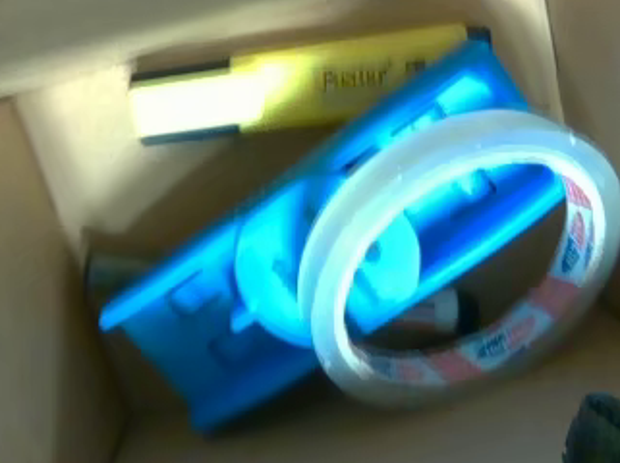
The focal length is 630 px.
Q1. Suppose a toy car drives from the tape roll straight to the photo's right side. Does it have to cross the middle of the photo?
A1. no

Q2. Which side of centre, left or right, is the only one the tape roll is present in?
A2. right

